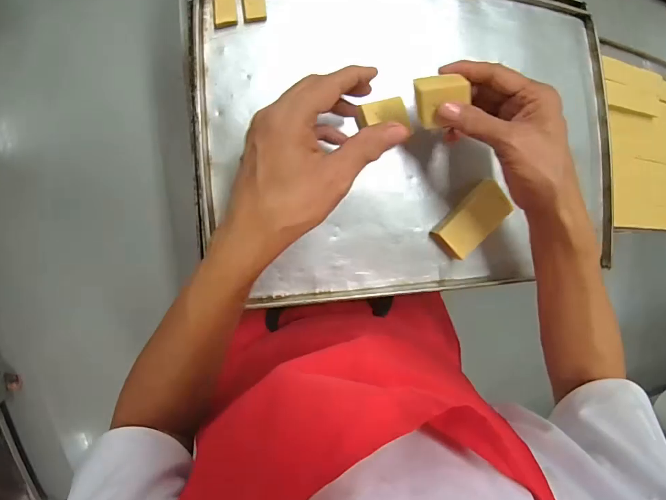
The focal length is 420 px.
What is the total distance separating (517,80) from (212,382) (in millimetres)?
326

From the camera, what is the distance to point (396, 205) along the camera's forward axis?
1.296 ft

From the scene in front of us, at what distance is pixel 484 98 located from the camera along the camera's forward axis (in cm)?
33.2

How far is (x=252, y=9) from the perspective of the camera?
0.342 m

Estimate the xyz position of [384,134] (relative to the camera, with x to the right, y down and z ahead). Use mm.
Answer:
(35, -78, 277)

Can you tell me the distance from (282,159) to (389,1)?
23.6cm

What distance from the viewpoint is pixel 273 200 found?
10.48 inches

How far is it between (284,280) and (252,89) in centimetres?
18.1

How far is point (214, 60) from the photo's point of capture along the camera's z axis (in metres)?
0.355

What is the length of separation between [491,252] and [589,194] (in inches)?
6.01

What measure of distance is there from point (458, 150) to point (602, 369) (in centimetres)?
25.1

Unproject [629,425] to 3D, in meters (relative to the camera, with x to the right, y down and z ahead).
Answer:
(0.248, 0.137, 0.264)

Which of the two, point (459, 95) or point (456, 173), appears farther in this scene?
point (456, 173)

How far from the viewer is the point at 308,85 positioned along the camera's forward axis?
278mm

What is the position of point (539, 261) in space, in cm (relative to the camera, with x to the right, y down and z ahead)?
(18.3, 0.7, 34.3)

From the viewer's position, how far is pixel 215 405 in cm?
29.5

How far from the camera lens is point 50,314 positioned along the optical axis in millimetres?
1236

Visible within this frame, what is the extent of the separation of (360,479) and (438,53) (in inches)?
14.76

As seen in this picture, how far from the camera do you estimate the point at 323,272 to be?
396 millimetres
